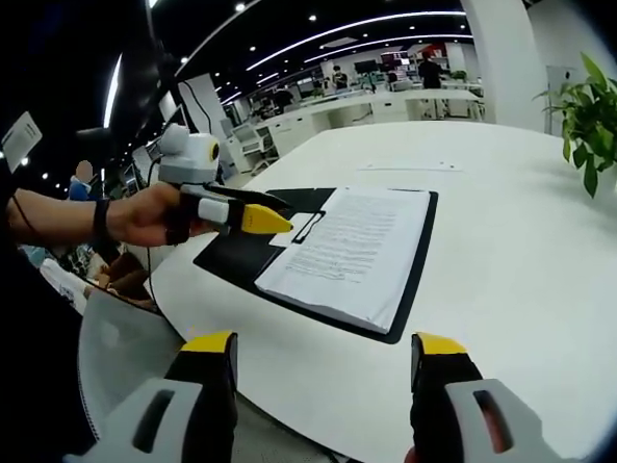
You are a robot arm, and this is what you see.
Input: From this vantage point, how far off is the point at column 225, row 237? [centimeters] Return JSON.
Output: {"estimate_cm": 52.5}
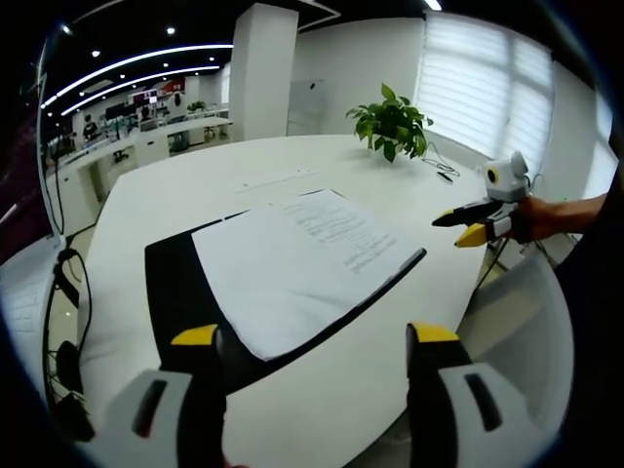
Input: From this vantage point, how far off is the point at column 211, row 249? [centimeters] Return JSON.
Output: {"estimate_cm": 33.4}
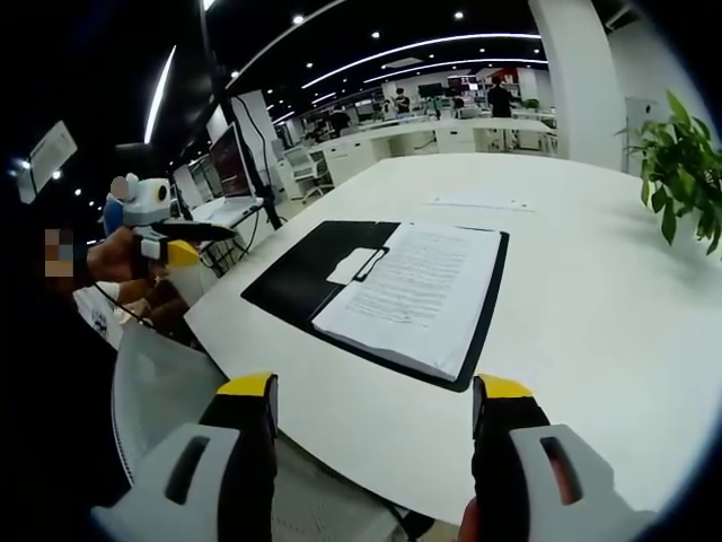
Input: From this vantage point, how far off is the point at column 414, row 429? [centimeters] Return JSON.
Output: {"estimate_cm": 19.8}
